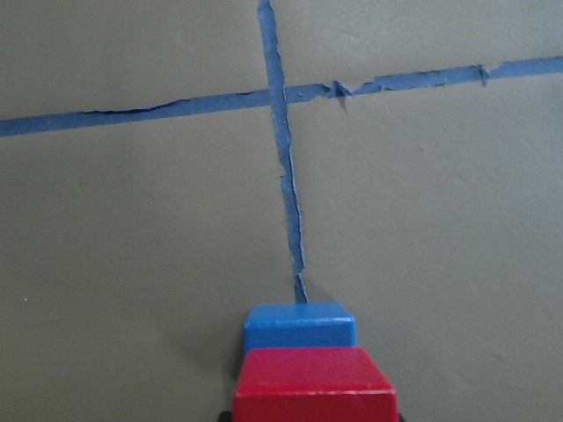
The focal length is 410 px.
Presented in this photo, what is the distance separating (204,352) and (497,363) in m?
0.166

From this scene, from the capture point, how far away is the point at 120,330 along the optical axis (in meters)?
0.230

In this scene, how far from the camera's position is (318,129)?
24.2cm

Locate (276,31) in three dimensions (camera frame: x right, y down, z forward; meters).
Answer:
(-0.003, -0.110, 0.247)

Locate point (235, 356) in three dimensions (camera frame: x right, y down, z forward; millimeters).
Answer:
(-26, 80, 230)

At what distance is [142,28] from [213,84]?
55 mm

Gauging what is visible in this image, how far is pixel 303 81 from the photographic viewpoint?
0.803 feet

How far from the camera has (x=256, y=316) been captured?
19.6cm

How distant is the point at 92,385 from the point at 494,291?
234mm

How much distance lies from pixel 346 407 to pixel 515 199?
174 millimetres

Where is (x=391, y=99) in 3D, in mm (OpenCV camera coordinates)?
(66, -68, 245)

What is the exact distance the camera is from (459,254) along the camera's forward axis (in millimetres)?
238

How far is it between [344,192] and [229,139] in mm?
74

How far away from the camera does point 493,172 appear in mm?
243

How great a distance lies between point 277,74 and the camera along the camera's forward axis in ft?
0.803

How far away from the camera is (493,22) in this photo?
251mm

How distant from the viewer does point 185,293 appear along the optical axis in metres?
0.232

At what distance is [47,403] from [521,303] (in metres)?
0.273
